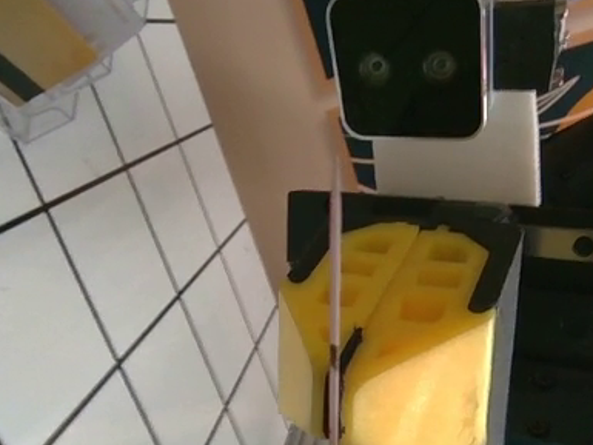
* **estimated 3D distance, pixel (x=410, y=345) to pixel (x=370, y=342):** 0.8 centimetres
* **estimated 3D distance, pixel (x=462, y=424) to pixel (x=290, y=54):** 57.0 centimetres
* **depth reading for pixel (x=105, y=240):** 38.4 centimetres
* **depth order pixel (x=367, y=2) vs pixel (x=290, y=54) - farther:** pixel (x=290, y=54)
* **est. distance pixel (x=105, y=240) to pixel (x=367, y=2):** 27.0 centimetres
